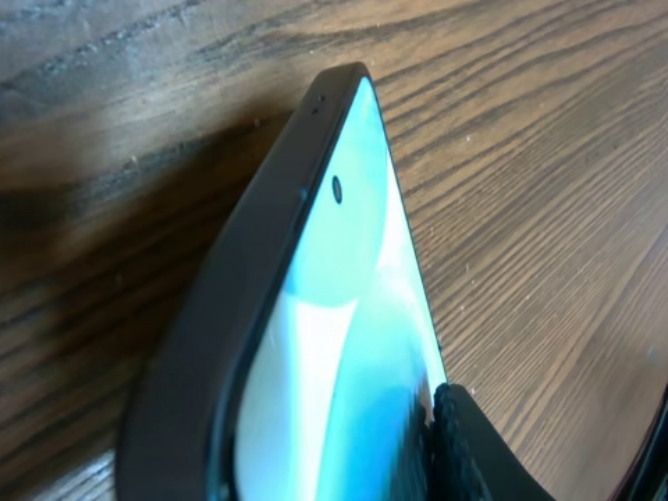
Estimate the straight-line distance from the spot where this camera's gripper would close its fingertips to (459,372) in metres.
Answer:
0.072

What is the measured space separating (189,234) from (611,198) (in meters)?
0.193

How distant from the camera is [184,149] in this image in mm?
84

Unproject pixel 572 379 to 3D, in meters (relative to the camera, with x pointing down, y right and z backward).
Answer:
(0.065, 0.120, -0.218)

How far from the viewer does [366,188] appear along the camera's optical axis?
0.258ft

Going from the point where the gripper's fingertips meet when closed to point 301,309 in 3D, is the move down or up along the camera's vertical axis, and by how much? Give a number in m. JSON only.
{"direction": "up", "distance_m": 0.026}

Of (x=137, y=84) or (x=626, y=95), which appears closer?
(x=137, y=84)

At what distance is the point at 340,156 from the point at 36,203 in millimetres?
48

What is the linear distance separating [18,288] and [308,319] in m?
0.048

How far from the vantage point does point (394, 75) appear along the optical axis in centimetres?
10.9

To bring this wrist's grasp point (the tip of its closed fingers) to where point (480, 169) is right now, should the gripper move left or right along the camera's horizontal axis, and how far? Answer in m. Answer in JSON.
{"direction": "right", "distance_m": 0.039}

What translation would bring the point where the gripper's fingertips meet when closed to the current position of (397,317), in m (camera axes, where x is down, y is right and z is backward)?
(-0.021, 0.006, 0.010)

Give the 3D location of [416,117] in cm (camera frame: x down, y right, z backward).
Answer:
(-3.5, 2.2, -11.6)

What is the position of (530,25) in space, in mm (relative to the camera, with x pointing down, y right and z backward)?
(-70, 62, -136)

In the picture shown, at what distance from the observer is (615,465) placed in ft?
0.986

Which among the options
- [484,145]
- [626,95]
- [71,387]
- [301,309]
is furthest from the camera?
[626,95]

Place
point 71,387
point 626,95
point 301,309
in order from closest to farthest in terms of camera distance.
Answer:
point 301,309 → point 71,387 → point 626,95

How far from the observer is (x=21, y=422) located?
3.11 inches

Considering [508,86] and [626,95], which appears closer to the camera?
[508,86]

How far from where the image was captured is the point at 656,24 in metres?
0.188

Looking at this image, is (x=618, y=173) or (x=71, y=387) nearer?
(x=71, y=387)

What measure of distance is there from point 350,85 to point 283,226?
3.3 centimetres

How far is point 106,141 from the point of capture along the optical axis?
0.077 m

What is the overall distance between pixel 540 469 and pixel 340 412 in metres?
0.205

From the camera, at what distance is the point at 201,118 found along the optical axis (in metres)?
0.085

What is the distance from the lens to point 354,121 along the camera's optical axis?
7.6 cm

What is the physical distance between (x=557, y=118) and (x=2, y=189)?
161 mm
